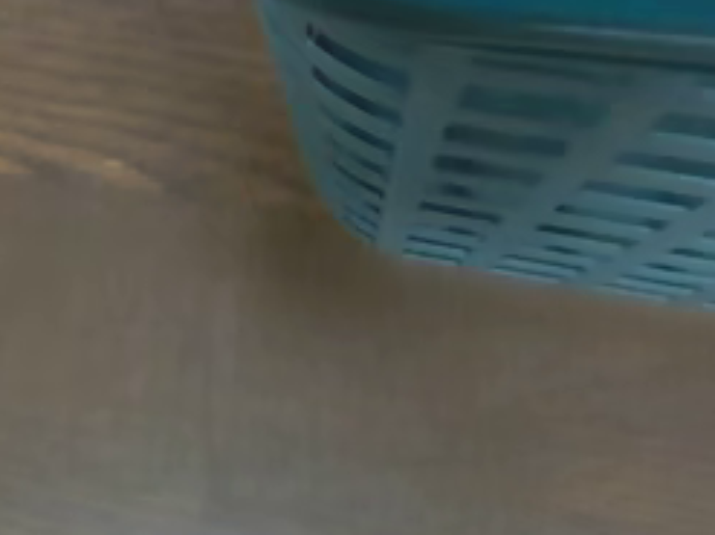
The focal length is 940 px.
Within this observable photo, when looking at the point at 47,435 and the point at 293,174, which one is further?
the point at 293,174

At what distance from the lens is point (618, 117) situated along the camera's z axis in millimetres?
194

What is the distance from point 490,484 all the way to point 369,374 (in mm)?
62

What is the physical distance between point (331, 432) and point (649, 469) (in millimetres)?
121

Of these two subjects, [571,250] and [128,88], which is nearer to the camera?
[571,250]

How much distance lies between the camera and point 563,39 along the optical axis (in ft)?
0.418

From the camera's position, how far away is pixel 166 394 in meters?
0.380

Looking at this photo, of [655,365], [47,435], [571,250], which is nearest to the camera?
[571,250]

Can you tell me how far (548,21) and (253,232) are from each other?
0.284 meters

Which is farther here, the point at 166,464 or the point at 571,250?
the point at 166,464

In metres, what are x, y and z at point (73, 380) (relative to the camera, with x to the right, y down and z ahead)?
(-0.118, 0.047, 0.378)

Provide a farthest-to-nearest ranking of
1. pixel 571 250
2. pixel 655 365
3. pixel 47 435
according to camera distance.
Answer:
pixel 655 365
pixel 47 435
pixel 571 250

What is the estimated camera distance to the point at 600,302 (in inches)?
15.93

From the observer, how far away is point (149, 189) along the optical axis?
1.319ft

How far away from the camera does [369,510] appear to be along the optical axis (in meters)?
0.375

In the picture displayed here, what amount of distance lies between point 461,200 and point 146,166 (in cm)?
18.2

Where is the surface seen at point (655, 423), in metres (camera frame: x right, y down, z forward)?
(0.111, 0.061, 0.394)

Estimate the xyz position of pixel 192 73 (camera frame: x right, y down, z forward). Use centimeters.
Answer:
(-7.5, -8.7, 41.8)

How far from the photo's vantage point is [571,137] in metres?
0.208

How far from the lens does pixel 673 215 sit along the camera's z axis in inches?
10.13

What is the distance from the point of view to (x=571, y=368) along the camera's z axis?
1.302ft

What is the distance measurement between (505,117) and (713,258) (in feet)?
0.397

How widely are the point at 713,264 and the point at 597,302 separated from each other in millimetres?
106
